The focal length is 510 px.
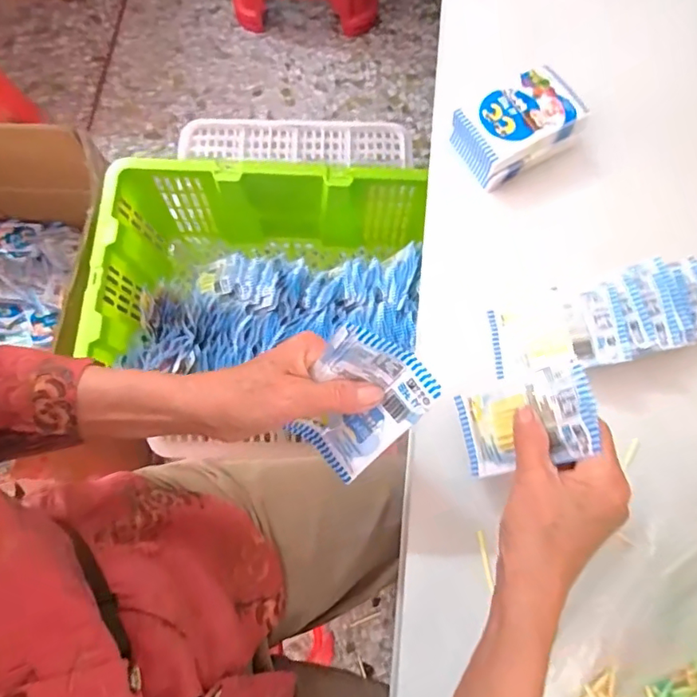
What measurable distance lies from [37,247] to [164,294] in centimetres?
47.3

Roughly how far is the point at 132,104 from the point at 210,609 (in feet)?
4.292

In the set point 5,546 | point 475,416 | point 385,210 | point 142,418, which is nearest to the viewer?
point 5,546

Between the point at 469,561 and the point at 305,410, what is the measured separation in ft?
0.639

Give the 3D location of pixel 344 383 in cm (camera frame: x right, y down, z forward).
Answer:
(-0.3, 2.3, 33.4)

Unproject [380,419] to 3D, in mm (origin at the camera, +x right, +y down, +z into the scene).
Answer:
(21, 46, 336)

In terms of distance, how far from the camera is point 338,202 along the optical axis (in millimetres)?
767

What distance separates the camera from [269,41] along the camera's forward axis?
53.83 inches

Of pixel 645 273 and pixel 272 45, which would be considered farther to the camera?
pixel 272 45

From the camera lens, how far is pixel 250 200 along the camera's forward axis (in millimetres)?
762

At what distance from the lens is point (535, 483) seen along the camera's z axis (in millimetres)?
311

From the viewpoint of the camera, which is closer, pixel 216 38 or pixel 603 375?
pixel 603 375

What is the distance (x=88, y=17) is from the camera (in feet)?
4.418

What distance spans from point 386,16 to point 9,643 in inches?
59.95

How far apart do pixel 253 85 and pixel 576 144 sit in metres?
1.051

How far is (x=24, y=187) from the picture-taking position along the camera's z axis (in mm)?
922

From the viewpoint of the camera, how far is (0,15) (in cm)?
134.9

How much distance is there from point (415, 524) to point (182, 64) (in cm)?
136.6

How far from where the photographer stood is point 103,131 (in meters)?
1.270

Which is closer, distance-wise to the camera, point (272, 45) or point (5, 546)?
point (5, 546)

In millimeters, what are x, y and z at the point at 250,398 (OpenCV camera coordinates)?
(-61, 31, 319)

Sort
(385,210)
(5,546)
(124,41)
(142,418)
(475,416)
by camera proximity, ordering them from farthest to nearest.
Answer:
(124,41)
(385,210)
(475,416)
(142,418)
(5,546)

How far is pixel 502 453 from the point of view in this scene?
1.236ft
